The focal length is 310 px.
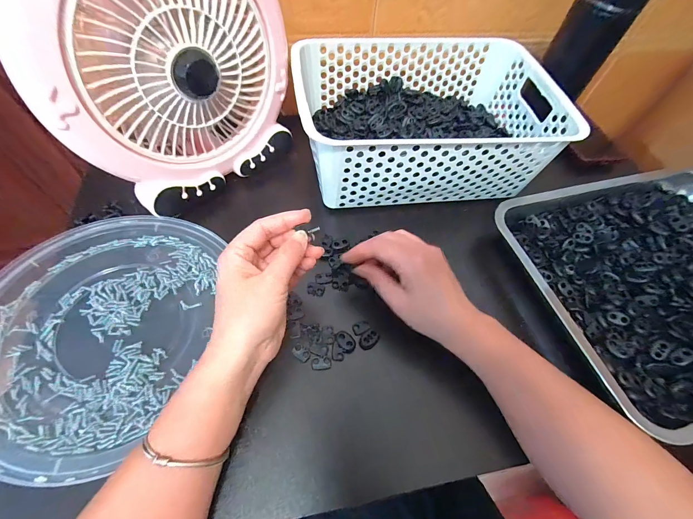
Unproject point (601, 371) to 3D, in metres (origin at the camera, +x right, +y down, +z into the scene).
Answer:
(0.228, 0.100, 0.281)

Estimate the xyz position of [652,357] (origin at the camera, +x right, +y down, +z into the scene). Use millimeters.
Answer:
(302, 97, 309)

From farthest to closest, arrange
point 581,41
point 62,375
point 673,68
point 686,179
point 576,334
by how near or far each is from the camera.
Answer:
point 673,68
point 686,179
point 581,41
point 576,334
point 62,375

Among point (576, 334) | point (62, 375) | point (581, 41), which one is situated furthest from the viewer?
point (581, 41)

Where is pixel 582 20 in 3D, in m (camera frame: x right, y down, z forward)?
(0.307, -0.311, 0.407)

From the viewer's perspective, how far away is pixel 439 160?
340 mm

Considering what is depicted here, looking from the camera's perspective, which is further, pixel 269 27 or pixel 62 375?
pixel 269 27

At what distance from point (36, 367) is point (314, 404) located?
25.9cm

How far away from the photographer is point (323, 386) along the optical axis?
375mm

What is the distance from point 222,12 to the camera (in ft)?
0.997

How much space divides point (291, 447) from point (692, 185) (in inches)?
26.18

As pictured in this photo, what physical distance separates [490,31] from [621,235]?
37.1cm

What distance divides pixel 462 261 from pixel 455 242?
1.11 inches

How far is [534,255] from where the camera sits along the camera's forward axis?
0.365 m

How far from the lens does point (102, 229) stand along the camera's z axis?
0.341 m

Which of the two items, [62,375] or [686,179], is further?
[686,179]

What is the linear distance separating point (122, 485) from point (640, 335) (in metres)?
0.461

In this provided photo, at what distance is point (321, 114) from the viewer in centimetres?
45.7

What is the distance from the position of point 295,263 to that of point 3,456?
0.260m

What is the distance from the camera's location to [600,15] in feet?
1.294

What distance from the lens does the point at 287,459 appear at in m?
0.327

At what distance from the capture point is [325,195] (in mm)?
388

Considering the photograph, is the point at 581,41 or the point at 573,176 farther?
the point at 573,176
